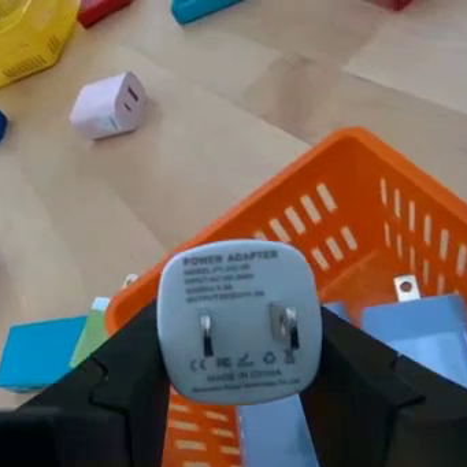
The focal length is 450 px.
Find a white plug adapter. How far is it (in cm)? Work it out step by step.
Position in the image: (237, 303)
Opposite edges: (158, 321), (321, 321)
Apparent span = 321 - 158 = 163 px
True span ≈ 3.0 cm
Depth = focal length * true span / apparent span = 450 * 3.0 / 163 = 8.3 cm
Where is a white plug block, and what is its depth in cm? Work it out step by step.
Position in the image: (111, 97)
Opposite edges: (70, 119), (146, 96)
Apparent span = sqrt((146 - 70)^2 + (119 - 96)^2) = 79 px
True span ≈ 5.9 cm
Depth = focal length * true span / apparent span = 450 * 5.9 / 79 = 33.6 cm
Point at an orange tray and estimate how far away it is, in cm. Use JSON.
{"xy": [377, 223], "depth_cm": 17.0}
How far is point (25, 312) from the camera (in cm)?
28.2
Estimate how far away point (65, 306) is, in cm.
26.5
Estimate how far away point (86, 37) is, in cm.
46.1
